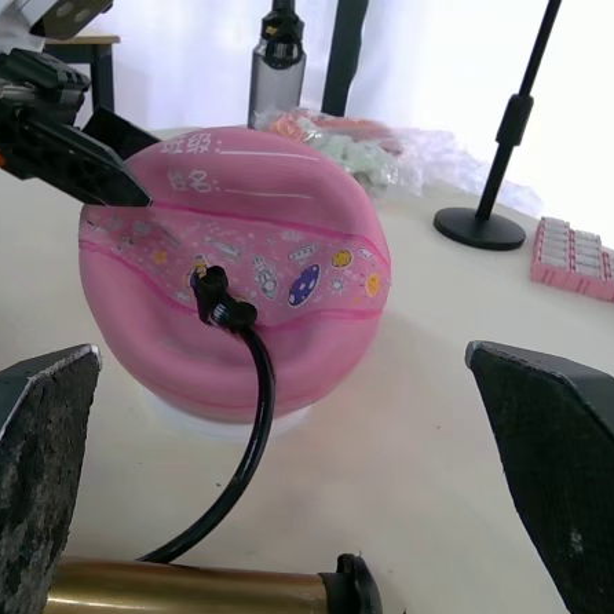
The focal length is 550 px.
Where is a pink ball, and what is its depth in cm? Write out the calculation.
Pixel: (249, 203)
Endpoints: (96, 320), (380, 226)
Span in the image = √((380 − 96)² + (320 − 226)²) = 299 px
Physical span ≈ 14.8 cm
Depth = focal length × physical span / span in the image = 550 × 14.8 / 299 = 27.2 cm
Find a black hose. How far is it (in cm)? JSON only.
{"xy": [170, 551], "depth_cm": 21.0}
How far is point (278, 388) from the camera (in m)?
0.247
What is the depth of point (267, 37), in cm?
80.8
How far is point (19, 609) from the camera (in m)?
0.068
